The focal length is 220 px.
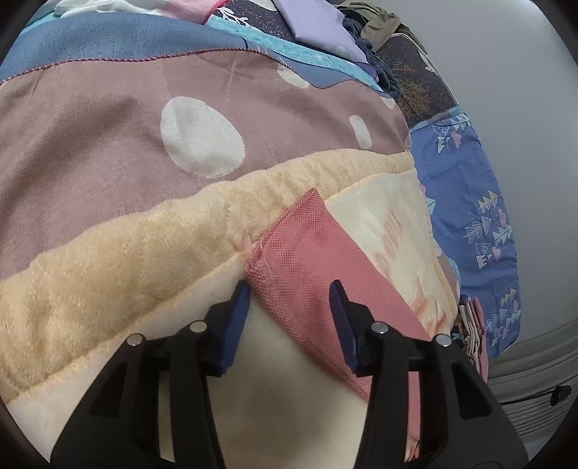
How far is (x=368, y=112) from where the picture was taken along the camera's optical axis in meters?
0.374

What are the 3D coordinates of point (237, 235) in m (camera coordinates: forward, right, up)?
(0.119, -0.028, -0.003)

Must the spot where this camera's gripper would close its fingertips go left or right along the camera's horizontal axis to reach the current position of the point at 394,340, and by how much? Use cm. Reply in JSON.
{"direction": "right", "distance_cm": 3.9}

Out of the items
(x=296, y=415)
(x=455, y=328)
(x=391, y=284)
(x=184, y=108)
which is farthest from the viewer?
(x=455, y=328)

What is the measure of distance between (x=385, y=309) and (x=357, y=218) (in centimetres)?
9.2

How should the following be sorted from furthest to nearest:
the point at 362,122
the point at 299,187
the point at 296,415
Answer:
1. the point at 362,122
2. the point at 299,187
3. the point at 296,415

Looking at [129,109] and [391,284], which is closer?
[129,109]

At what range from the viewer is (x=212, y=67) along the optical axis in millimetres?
147

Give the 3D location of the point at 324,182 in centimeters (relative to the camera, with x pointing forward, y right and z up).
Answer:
(19.3, 3.2, 4.2)

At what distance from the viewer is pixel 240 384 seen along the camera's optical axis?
3.46 inches

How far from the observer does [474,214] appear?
762mm

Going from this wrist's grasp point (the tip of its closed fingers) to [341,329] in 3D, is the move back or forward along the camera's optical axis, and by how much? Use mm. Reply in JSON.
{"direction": "back", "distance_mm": 41}

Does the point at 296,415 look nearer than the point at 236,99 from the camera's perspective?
Yes

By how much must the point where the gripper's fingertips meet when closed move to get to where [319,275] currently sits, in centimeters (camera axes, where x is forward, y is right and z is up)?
(1.1, 2.0, 0.5)

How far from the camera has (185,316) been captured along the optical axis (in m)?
0.086

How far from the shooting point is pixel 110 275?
67mm

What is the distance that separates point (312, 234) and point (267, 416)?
12.1 cm

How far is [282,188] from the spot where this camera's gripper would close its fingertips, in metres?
0.070

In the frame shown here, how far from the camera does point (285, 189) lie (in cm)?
15.8

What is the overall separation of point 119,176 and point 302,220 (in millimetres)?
120

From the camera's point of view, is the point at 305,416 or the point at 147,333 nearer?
the point at 147,333

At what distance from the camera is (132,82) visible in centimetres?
8.9

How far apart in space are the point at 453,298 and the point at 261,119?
74.1 centimetres

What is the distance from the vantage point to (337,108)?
1.029ft

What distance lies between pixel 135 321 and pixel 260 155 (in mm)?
148

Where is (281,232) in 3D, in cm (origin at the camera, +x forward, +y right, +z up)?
(14.0, -0.5, -0.2)

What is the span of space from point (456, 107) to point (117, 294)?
1.216 metres
